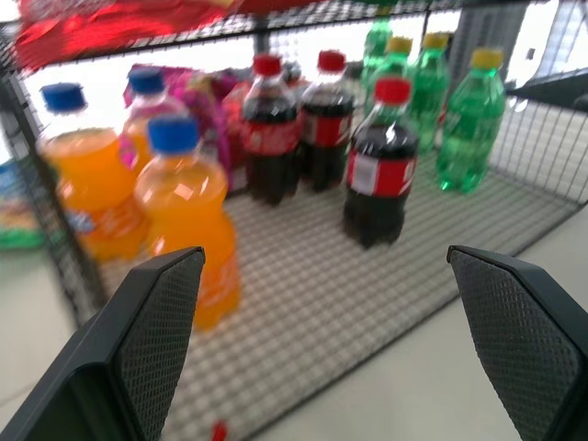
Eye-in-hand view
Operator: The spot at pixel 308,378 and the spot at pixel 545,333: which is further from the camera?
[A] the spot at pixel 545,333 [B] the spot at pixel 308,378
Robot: [B]
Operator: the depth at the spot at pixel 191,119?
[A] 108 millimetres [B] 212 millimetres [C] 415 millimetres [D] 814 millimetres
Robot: [B]
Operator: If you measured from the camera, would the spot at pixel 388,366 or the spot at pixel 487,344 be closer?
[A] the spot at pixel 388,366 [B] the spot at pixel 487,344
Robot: [B]
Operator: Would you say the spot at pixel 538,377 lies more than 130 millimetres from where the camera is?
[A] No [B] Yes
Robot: [A]
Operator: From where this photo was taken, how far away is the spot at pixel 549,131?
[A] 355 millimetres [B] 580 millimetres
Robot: [B]
